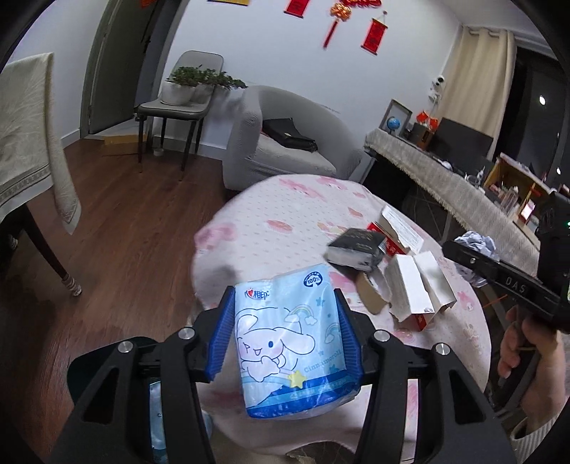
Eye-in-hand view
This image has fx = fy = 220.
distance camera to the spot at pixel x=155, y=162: 1.281 meters
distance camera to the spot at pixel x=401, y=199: 1.670 meters
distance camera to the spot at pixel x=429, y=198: 1.403 meters
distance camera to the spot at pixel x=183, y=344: 0.067 meters
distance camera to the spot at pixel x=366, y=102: 1.421 meters
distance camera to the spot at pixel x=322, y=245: 0.257 meters
